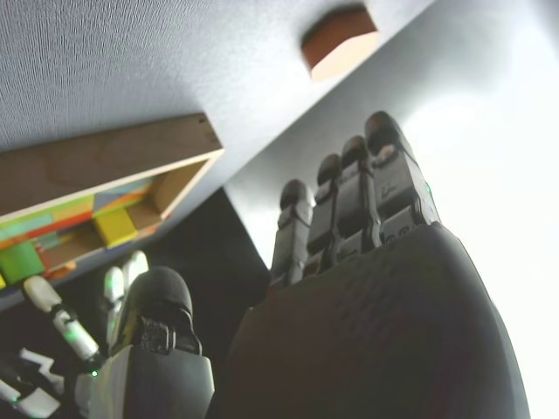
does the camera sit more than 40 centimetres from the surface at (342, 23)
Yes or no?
No.
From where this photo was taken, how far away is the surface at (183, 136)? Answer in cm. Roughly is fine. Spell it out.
Nineteen centimetres.
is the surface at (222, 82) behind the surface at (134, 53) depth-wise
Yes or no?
Yes.
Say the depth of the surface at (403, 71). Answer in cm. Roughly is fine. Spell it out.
Thirty-nine centimetres.
